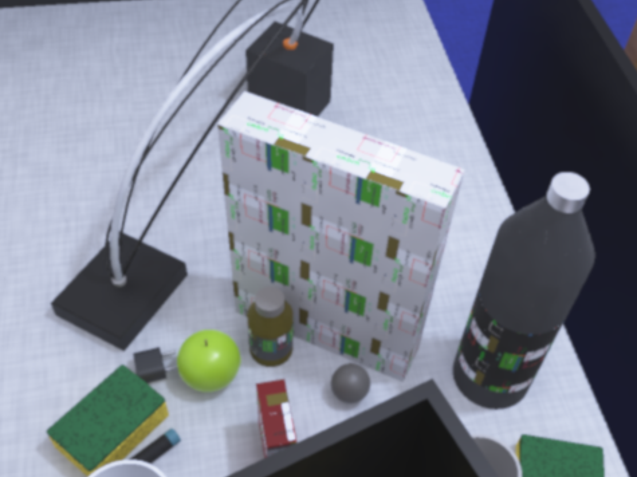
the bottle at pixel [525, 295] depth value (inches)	27
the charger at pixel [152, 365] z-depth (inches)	33
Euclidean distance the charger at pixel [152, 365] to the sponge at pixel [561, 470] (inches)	17
